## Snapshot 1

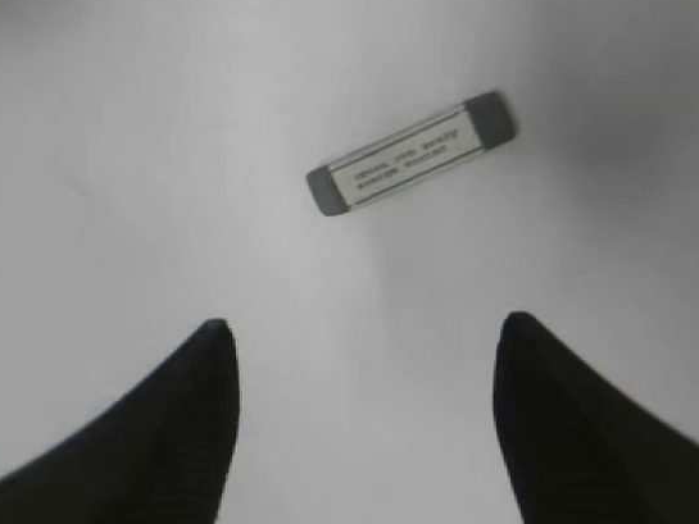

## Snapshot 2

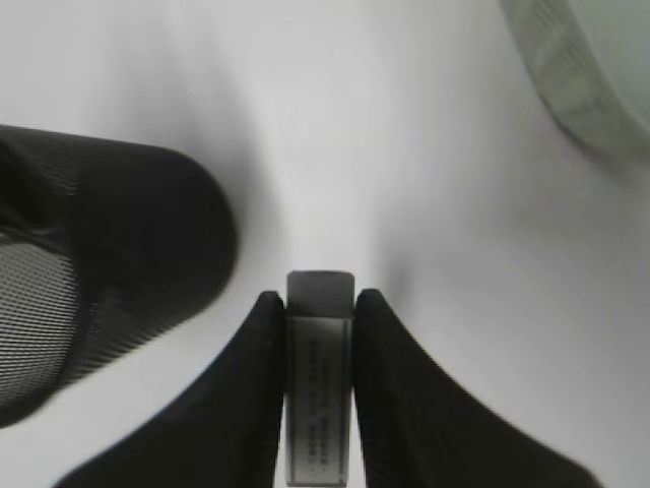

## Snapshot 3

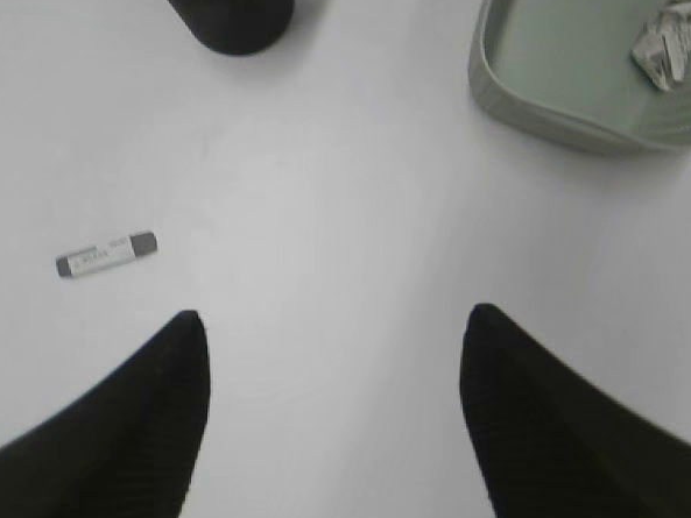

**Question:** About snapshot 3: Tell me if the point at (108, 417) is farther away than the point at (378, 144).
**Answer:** no

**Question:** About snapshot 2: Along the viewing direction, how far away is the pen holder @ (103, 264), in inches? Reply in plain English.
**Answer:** The z-distance from the camera to the pen holder @ (103, 264) is 5.3 inches.

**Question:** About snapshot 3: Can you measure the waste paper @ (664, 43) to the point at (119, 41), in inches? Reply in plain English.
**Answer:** distance from the waste paper @ (664, 43) to the point at (119, 41) is roughly 14.4 inches

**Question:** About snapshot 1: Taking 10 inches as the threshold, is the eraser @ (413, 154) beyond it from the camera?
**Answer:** no

